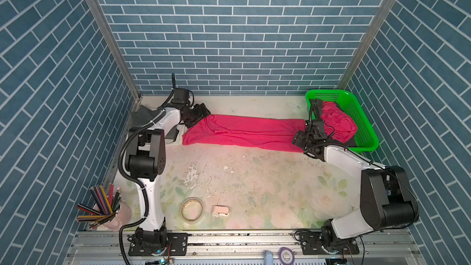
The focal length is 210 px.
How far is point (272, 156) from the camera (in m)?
0.987
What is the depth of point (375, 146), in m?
0.917
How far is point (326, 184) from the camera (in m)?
0.903
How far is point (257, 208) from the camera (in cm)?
83.6
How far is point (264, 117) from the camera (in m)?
1.128
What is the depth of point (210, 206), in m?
0.838
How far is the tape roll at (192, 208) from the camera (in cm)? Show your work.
Edges: (184, 201), (200, 216)
Actual size ~ 8.5 cm
Size in the image = sqrt((200 - 184)**2 + (216 - 201)**2) = 22 px
Distance = focal length * actual size / size in the image = 210 * 8.5 / 22 = 81.1 cm
